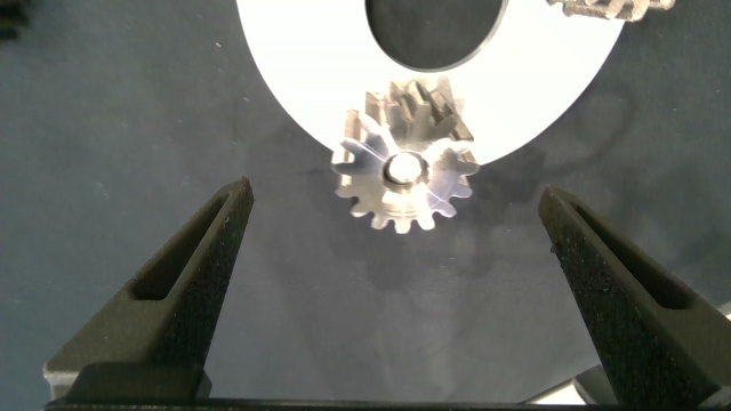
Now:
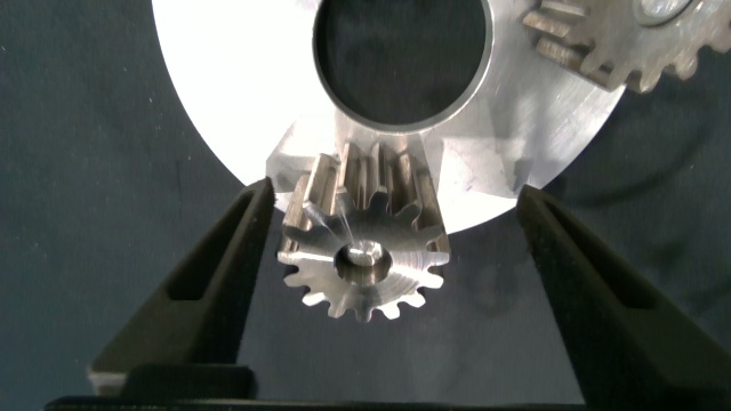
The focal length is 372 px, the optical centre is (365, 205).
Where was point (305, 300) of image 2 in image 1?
[353, 212]
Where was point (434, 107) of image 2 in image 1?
[460, 53]
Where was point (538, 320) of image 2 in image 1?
[543, 260]
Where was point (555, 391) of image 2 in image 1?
[558, 333]
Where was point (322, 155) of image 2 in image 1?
[367, 93]
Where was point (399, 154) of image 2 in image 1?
[430, 92]
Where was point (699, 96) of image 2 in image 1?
[679, 45]
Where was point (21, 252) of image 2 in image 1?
[85, 193]
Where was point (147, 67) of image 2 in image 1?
[219, 15]
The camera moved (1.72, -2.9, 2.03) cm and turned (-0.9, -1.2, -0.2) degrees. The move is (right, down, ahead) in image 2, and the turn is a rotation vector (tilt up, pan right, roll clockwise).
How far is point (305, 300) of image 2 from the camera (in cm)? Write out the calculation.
In image 1: (353, 212)
Lens distortion: small
Corrected for the turn = (353, 212) rotated by (0.9, 1.2, 0.2) degrees = (361, 206)
Parallax in y = 206 - 300 = -94 px
Pixels from centre = 206 - 205 = 1 px
Depth = (focal length * move down - pixels from centre * move ahead) / parallax = (372 * (-2.9) - 1 * 2.03) / (-94) = (-1078.8 - 2.03) / (-94) = -1080.83 / (-94) = 11.5 cm
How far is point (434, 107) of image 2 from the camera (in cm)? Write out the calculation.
In image 1: (460, 53)
Lens distortion: small
Corrected for the turn = (460, 53) rotated by (0.9, 1.2, 0.2) degrees = (470, 46)
Parallax in y = 46 - 107 = -61 px
Pixels from centre = 46 - 205 = -159 px
Depth = (focal length * move down - pixels from centre * move ahead) / parallax = (372 * (-2.9) - (-159) * 2.03) / (-61) = (-1078.8 - (-322.77)) / (-61) = -756.03 / (-61) = 12.4 cm
